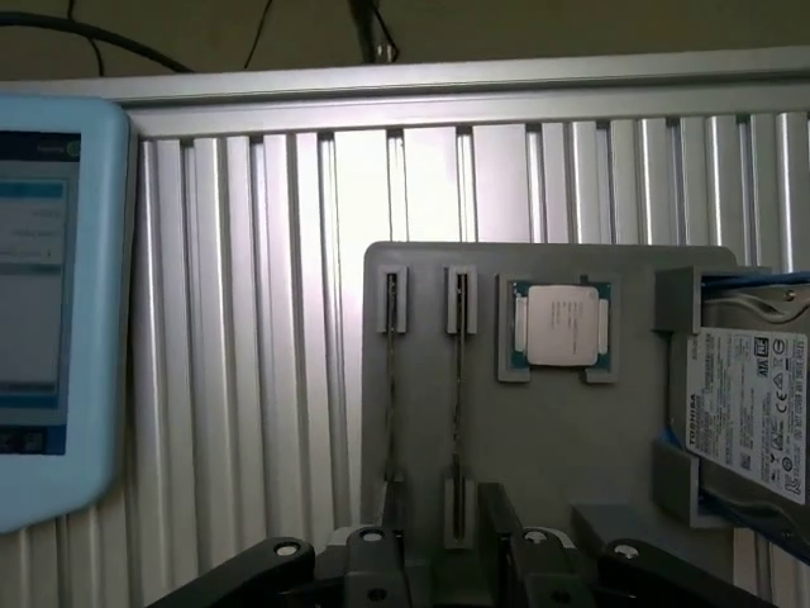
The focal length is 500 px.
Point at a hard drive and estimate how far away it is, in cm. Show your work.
Position in the image: (753, 407)
Edge pixels: (739, 278), (739, 523)
Size in pixels = 523 − 278 = 245 px
Actual size ≈ 10.8 cm
Depth = focal length × actual size / size in pixels = 500 × 10.8 / 245 = 22.0 cm
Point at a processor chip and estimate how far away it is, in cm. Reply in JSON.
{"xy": [565, 326], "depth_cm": 26.2}
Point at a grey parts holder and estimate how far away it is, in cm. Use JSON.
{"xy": [508, 430], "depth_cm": 27.5}
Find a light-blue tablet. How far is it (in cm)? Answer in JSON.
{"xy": [51, 305], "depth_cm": 25.3}
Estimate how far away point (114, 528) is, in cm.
28.5
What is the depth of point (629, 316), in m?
0.275
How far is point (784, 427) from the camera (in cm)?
18.6
